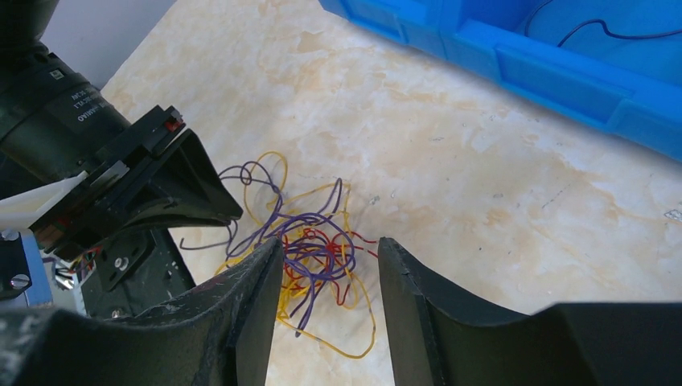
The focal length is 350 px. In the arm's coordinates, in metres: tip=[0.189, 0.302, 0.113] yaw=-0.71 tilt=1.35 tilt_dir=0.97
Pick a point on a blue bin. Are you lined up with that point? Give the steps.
Blue bin: at (607, 80)
Where the gripper would land if it went straight down: (401, 287)
Error right in the picture ≈ 0.128 m
Error up in the picture ≈ 0.075 m
Picture right, in the arm's axes = (cos(yaw), sin(yaw)) = (cos(-0.71), sin(-0.71)) = (0.758, -0.652)
Picture up, in the arm's axes = (-sin(yaw), cos(yaw)) = (0.652, 0.758)
Move = error right · picture right + error up · picture up = 0.128 · (0.758, -0.652) + 0.075 · (0.652, 0.758) = (0.146, -0.027) m
Goal = tip + move = (0.189, 0.302) + (0.146, -0.027) = (0.335, 0.275) m
Distance to move = √(0.146² + (-0.027)²) = 0.148 m
Lined up (within 0.02 m)? 0.148 ≥ 0.02, so no
